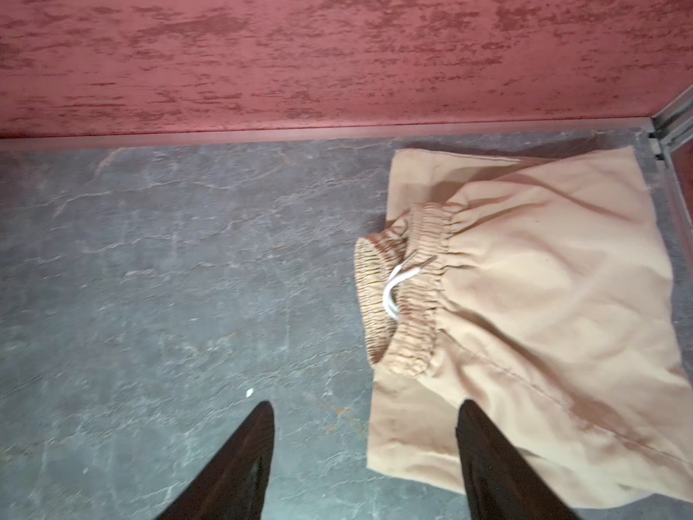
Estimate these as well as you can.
Find the depth of the beige shorts at (558, 293). Tell me briefly.
Answer:
Roughly 253 millimetres.
Which one is deeper in the image, pixel (663, 355) or pixel (502, 478)? Tell me briefly.
Answer:
Pixel (663, 355) is the farther one.
Let me know the depth of pixel (241, 132). Tell me briefly.
Answer:
387 millimetres or so.
Find the depth of pixel (170, 211). Tell me briefly.
Answer:
The camera is 370 millimetres from pixel (170, 211).
please estimate depth for pixel (115, 457)
Tell me briefly.
Answer:
Close to 302 millimetres.
How much is the distance from pixel (502, 478) to the beige shorts at (558, 293)? Tell me briefly.
Answer:
About 244 millimetres, straight-line.
What's the range from the camera to pixel (312, 355)? Tell me briefly.
Answer:
Around 305 millimetres.
Depth of pixel (564, 177) from the viewer? Tell me briefly.
Answer:
That's 270 millimetres.
